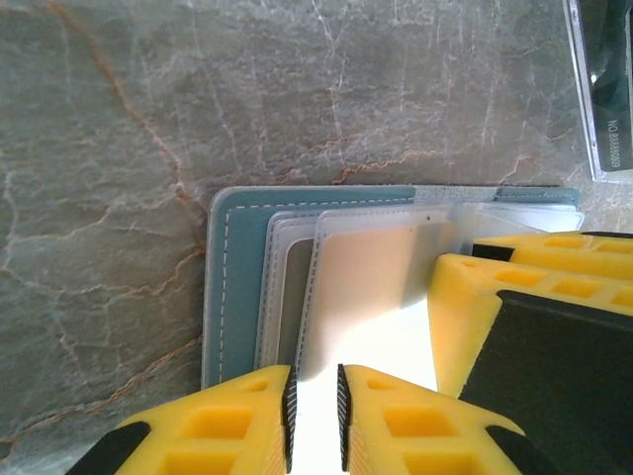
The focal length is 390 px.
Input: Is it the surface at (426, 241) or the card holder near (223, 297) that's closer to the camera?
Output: The card holder near (223, 297)
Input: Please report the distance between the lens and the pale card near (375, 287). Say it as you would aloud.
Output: One hundred ten millimetres
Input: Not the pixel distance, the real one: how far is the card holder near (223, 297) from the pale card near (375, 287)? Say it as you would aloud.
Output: Forty-four millimetres
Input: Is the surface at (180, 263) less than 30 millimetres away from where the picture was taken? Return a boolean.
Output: False
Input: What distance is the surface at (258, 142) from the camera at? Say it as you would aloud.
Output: Eighty-one millimetres
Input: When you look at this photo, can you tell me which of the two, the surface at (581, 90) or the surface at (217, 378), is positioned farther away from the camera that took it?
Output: The surface at (581, 90)
